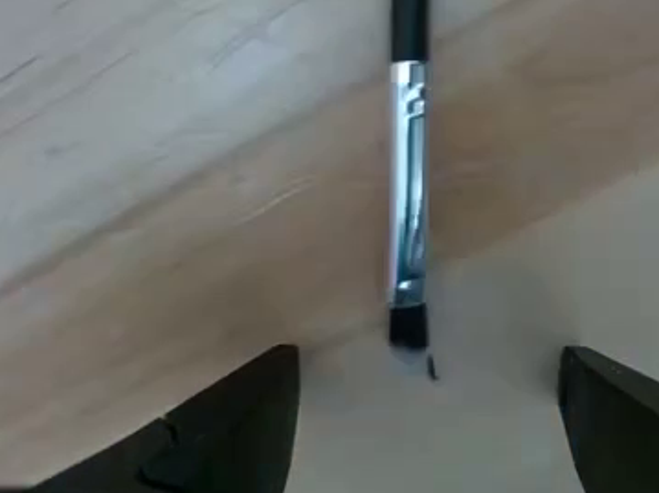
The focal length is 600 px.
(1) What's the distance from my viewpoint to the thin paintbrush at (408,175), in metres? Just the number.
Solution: 0.103
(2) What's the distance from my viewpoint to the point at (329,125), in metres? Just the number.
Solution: 0.104
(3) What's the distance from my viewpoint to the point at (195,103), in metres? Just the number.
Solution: 0.106
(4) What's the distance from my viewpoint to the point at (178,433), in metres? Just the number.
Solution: 0.072
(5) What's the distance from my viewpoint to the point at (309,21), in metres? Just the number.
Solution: 0.101
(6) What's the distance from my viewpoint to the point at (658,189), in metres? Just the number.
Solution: 0.099
